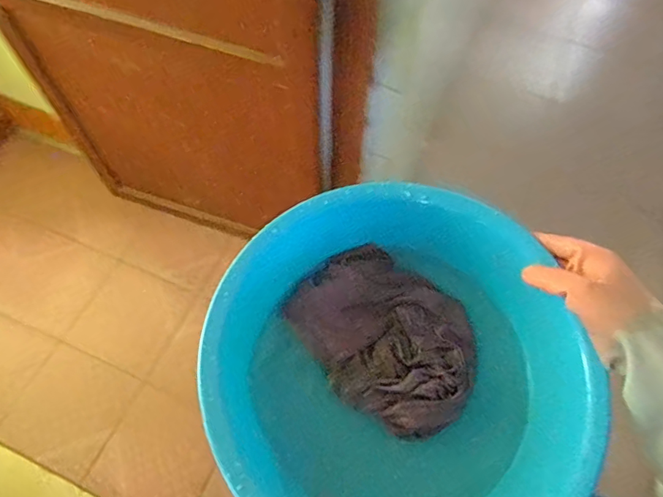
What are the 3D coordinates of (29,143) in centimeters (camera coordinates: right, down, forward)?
(-106.8, -37.1, 165.4)

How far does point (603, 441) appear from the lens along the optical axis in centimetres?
37.0

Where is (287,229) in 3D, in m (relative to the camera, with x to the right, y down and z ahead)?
(-0.043, -0.018, 0.452)

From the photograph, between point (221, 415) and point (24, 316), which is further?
point (24, 316)

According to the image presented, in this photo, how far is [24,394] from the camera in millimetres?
1338

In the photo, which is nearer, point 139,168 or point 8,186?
point 139,168

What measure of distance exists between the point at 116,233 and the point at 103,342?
1.358 ft

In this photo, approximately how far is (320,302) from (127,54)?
918 millimetres

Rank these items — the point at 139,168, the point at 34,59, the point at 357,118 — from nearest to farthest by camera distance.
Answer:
the point at 357,118 < the point at 34,59 < the point at 139,168

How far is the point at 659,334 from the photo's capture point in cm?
35.0

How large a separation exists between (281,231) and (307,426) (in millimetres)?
181

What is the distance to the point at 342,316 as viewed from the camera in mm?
479

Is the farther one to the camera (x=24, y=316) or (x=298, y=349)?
(x=24, y=316)

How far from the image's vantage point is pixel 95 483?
1245 mm

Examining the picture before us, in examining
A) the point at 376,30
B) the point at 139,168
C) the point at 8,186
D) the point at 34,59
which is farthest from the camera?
the point at 8,186

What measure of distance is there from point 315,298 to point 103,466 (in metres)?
1.125

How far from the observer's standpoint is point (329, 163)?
43.69 inches

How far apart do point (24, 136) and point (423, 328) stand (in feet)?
5.645

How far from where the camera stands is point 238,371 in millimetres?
411

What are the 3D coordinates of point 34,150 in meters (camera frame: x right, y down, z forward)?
(-1.056, -0.350, 1.666)

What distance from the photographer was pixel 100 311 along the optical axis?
149.7 cm

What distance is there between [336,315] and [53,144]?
162.9cm

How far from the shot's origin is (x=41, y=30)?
3.516ft
